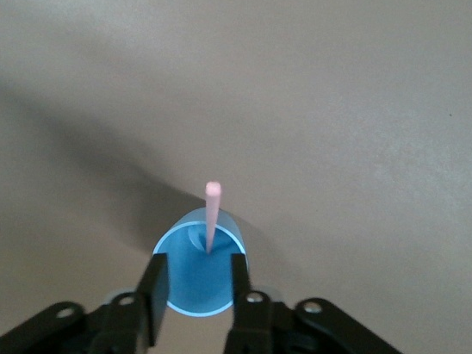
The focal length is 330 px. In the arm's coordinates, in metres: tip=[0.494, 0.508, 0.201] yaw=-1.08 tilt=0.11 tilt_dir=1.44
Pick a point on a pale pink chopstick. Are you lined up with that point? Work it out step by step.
Pale pink chopstick: at (211, 231)
Where the gripper would land: (226, 193)
Gap right in the picture ~ -0.010 m
Gap up in the picture ~ -0.024 m
Picture right, in the arm's axes = (cos(yaw), sin(yaw)) = (cos(-1.08), sin(-1.08)) = (0.471, -0.882)
Picture up, in the arm's axes = (-sin(yaw), cos(yaw)) = (0.882, 0.471)
Move = gap right * picture right + gap up * picture up = -0.010 * (0.471, -0.882) + (-0.024) * (0.882, 0.471) = (-0.026, -0.002) m
New position = tip + move = (0.494, 0.508) + (-0.026, -0.002) = (0.468, 0.506) m
Distance to move = sqrt((-0.026)**2 + (-0.002)**2) = 0.026 m
Lined up (within 0.02 m)? 0.026 >= 0.02, so no
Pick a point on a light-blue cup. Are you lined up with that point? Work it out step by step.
Light-blue cup: at (201, 287)
Where the gripper would land: (226, 193)
Gap right in the picture ~ -0.021 m
Gap up in the picture ~ -0.076 m
Picture right, in the arm's axes = (cos(yaw), sin(yaw)) = (cos(-1.08), sin(-1.08)) = (0.471, -0.882)
Picture up, in the arm's axes = (-sin(yaw), cos(yaw)) = (0.882, 0.471)
Move = gap right * picture right + gap up * picture up = -0.021 * (0.471, -0.882) + (-0.076) * (0.882, 0.471) = (-0.077, -0.017) m
New position = tip + move = (0.494, 0.508) + (-0.077, -0.017) = (0.417, 0.491) m
Distance to move = sqrt((-0.077)**2 + (-0.017)**2) = 0.079 m
Lined up (within 0.02 m)? 0.079 >= 0.02, so no
